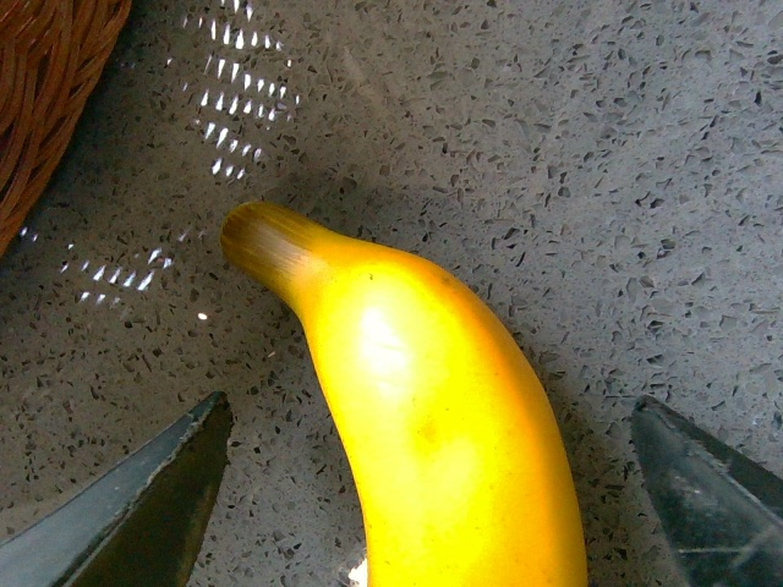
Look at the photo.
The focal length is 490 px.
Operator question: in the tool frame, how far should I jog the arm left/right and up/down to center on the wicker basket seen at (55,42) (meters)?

You'd move 0.081 meters to the left and 0.066 meters up.

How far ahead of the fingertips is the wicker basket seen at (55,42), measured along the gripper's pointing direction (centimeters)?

About 4.2 centimeters.

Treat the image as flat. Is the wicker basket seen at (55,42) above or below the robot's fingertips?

The wicker basket seen at (55,42) appears above the robot's fingertips in the image.

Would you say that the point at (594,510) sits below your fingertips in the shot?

Yes.

